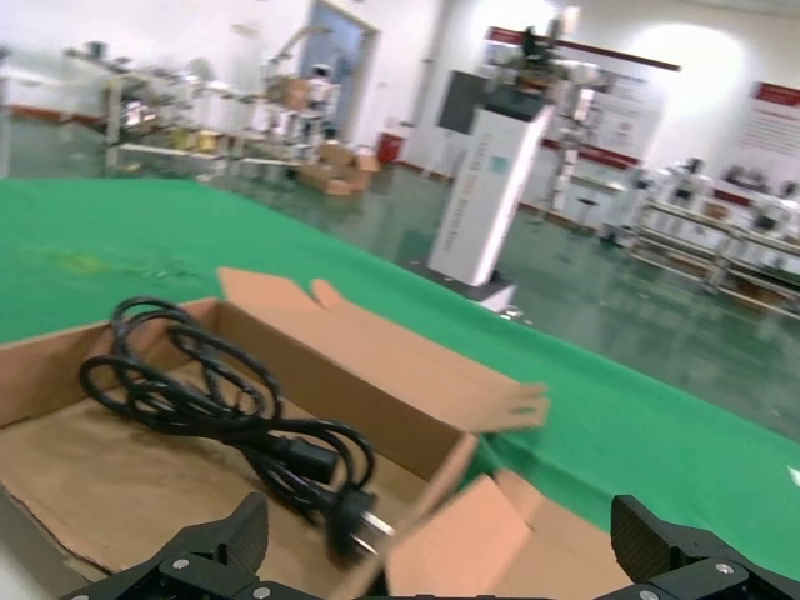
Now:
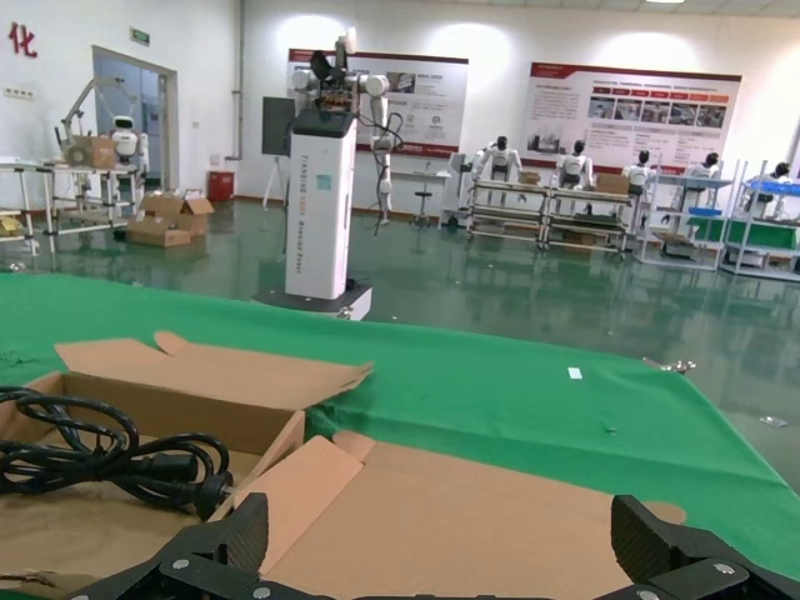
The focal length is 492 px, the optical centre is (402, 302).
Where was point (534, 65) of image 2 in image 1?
[762, 86]
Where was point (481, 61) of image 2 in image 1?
[696, 71]
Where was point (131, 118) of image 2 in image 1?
[329, 68]
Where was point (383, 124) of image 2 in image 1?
[577, 117]
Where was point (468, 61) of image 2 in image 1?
[680, 69]
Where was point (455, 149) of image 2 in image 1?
[636, 162]
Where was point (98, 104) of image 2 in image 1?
[305, 50]
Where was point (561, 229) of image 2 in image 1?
[738, 277]
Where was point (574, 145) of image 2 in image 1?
[782, 186]
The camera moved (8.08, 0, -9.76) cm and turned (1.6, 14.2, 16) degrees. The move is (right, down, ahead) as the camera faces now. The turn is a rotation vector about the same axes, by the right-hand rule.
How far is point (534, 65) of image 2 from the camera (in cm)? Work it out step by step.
Same point in image 1: (762, 86)
Lens distortion: small
Corrected for the turn = (762, 86) rotated by (-1.6, -14.2, -16) degrees = (540, 63)
Shift in x = 540 − 534 = 6 px, too small to triangulate
Estimated depth ≈ 601.2 cm
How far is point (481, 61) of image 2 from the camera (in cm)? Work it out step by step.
Same point in image 1: (696, 71)
Lens distortion: small
Corrected for the turn = (696, 71) rotated by (-1.6, -14.2, -16) degrees = (485, 59)
Shift in x = 485 − 481 = 4 px, too small to triangulate
Estimated depth ≈ 609.7 cm
